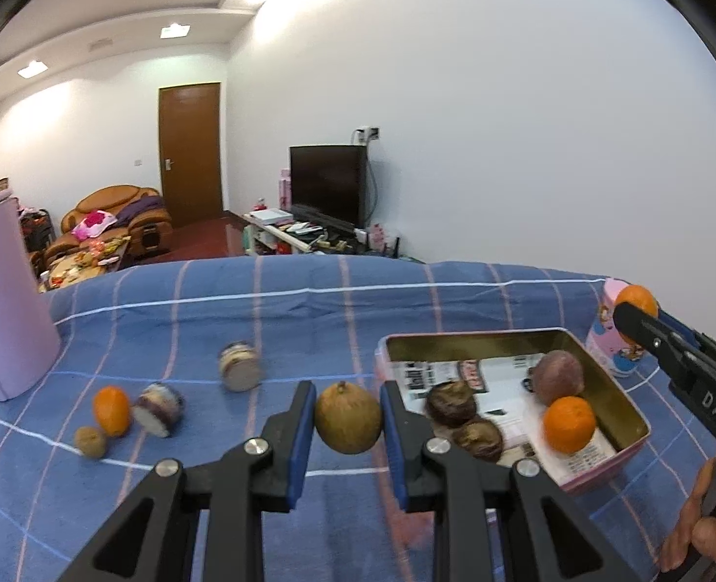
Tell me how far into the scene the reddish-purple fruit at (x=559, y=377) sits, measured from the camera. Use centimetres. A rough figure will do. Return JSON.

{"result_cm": 20}

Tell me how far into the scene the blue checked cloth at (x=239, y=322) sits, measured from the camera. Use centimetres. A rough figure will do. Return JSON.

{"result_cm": 27}

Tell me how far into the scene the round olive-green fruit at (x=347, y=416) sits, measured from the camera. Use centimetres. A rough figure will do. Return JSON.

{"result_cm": 10}

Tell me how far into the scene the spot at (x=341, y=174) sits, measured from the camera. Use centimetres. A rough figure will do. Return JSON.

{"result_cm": 156}

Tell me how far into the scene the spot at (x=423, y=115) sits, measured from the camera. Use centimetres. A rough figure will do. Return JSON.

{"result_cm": 121}

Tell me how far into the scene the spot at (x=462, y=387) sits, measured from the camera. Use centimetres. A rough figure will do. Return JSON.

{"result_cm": 21}

